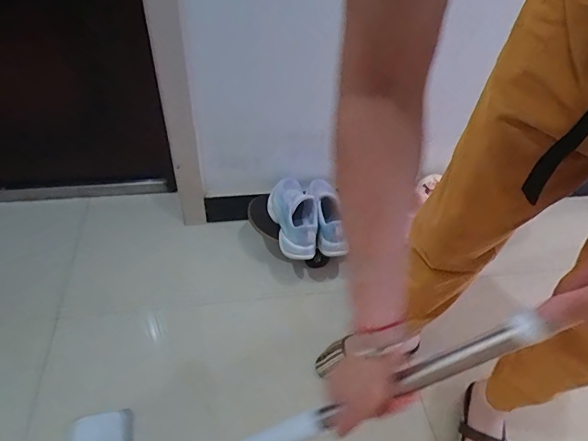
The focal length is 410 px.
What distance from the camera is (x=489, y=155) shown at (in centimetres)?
52.5

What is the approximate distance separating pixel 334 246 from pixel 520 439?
0.543 m

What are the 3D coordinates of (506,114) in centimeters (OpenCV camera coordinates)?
(25.7, -12.9, 50.1)

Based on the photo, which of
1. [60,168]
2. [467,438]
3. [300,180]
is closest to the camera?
[467,438]

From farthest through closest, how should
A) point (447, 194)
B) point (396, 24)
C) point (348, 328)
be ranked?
point (348, 328) > point (447, 194) > point (396, 24)

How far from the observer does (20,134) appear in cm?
102.4

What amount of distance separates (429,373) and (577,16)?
0.381 m

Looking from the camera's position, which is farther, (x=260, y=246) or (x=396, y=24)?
(x=260, y=246)

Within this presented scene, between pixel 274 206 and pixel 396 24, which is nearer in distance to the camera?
pixel 396 24

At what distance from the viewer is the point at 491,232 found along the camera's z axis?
0.578 meters

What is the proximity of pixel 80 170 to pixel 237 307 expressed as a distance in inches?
29.19

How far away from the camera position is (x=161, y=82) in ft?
2.990

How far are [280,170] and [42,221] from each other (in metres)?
0.674

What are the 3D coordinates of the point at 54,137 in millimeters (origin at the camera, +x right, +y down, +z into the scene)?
(-663, -231, 1146)

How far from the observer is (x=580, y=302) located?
302 millimetres

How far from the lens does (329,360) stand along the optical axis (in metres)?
0.899

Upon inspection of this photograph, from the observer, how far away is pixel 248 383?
0.980 metres

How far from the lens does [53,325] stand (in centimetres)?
96.7

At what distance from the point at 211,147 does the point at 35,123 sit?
445mm

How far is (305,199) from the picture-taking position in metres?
1.015

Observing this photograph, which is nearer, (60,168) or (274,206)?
(274,206)

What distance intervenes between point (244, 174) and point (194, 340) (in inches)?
17.47

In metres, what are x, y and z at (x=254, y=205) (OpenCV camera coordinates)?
(-0.102, -0.039, 1.072)
